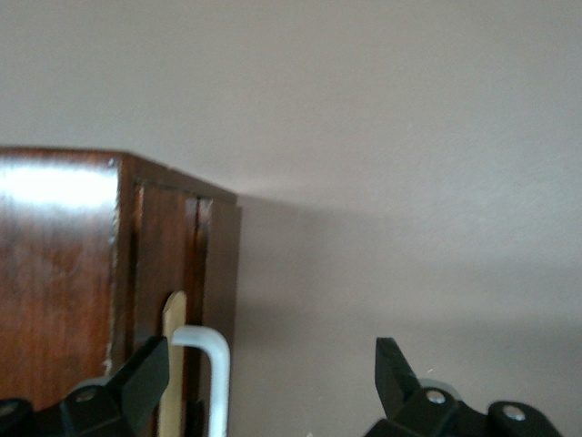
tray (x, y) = Tray not found.
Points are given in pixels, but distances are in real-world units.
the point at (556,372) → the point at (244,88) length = 15.9 inches.
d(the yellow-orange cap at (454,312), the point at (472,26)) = Not in view.
